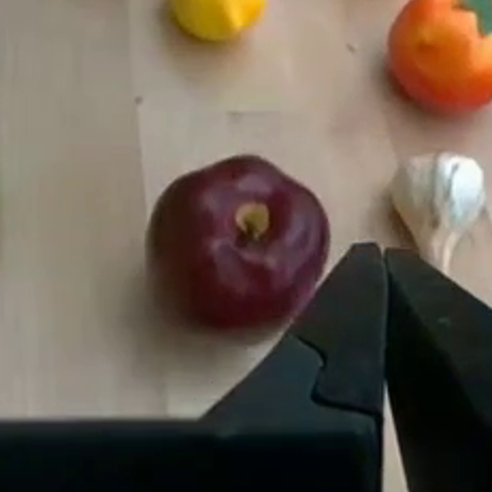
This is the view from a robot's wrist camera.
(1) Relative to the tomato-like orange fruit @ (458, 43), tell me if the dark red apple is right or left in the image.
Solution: left
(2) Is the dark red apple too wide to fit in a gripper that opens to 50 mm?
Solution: yes
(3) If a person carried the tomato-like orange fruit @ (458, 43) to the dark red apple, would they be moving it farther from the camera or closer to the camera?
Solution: closer
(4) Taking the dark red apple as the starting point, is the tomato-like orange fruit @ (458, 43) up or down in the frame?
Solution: up
